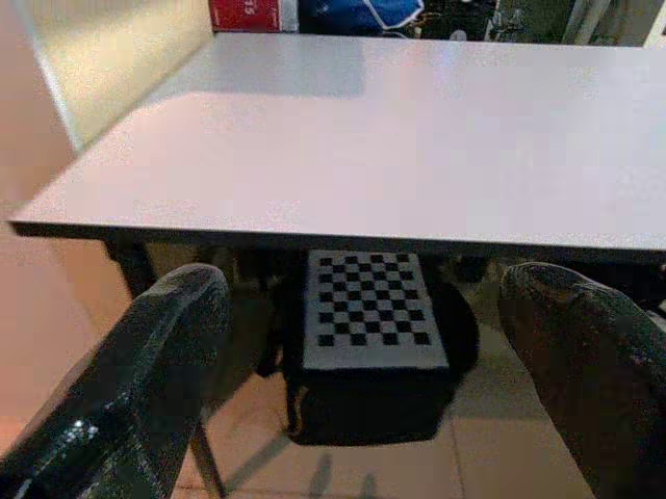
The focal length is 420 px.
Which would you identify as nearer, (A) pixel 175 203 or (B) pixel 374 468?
(A) pixel 175 203

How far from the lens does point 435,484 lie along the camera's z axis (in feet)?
2.69

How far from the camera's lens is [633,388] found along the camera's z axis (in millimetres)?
64

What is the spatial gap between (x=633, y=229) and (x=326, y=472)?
72.1cm

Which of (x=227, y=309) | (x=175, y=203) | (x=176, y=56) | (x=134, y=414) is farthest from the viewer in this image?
(x=176, y=56)

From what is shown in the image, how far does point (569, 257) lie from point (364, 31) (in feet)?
2.51

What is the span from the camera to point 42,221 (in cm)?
33.2

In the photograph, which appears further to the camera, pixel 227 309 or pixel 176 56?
pixel 176 56

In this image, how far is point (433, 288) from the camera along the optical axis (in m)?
0.93

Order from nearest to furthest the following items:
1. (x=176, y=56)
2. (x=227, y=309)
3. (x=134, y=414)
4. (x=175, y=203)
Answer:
(x=134, y=414) → (x=227, y=309) → (x=175, y=203) → (x=176, y=56)

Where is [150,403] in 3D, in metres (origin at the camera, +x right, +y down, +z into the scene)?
(-0.028, 0.024, 0.064)

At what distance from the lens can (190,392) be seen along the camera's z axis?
3.15 inches

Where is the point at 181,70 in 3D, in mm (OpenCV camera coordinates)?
(-234, -272, 653)

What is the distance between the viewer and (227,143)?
1.461 feet

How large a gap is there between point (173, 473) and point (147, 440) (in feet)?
0.05

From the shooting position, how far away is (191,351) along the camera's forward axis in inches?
3.12

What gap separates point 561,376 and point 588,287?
1.8 cm

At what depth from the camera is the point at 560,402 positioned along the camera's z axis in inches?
3.21

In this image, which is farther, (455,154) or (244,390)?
(244,390)

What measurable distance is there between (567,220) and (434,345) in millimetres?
490

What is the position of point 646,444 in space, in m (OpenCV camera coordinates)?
(0.046, 0.029, 0.063)

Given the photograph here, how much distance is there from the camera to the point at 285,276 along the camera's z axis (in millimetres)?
976

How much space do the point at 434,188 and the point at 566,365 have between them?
318 millimetres
